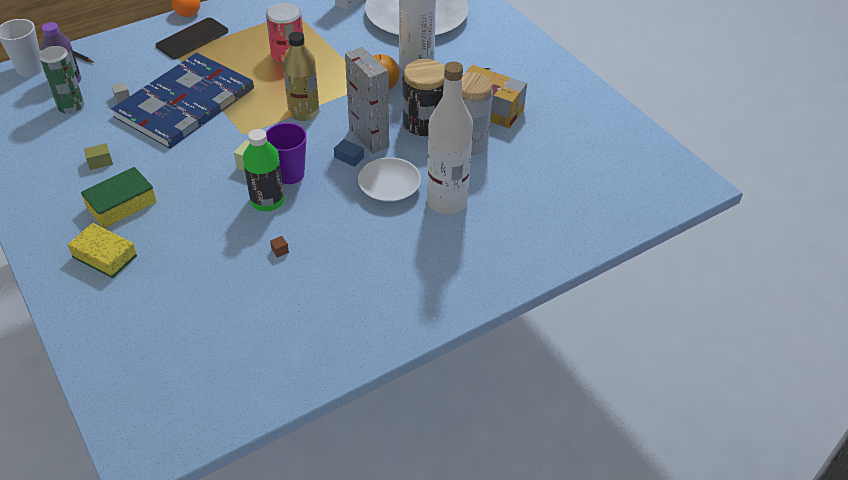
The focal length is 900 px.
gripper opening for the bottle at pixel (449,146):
0.07 m.
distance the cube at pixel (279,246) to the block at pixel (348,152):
0.26 m.
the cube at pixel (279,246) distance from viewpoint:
1.56 m.
